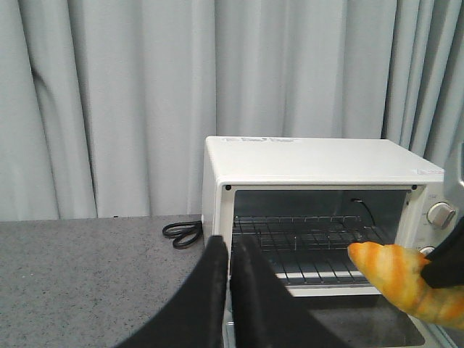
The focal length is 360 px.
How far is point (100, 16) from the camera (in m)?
0.611
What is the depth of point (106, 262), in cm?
60.5
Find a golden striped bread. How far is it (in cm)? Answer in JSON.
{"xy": [392, 266], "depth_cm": 36.2}
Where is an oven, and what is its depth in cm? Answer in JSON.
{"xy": [308, 197], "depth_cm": 66.6}
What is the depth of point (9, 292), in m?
0.528
